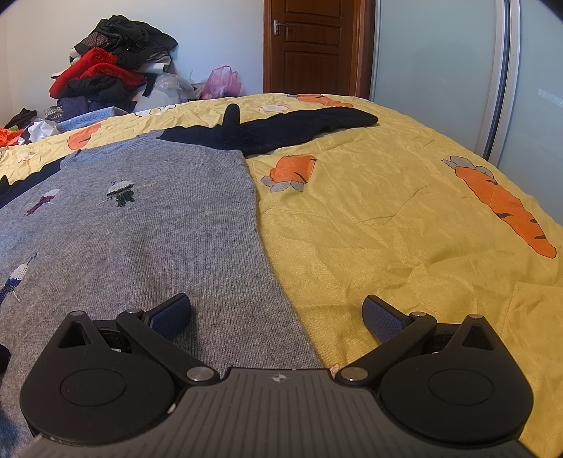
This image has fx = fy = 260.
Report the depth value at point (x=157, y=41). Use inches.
57.7 in
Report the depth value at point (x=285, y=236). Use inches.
7.5 in
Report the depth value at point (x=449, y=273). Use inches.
6.2 in
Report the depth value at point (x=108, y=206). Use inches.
8.8 in
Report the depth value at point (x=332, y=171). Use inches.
10.6 in
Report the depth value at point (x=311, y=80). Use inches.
82.5 in
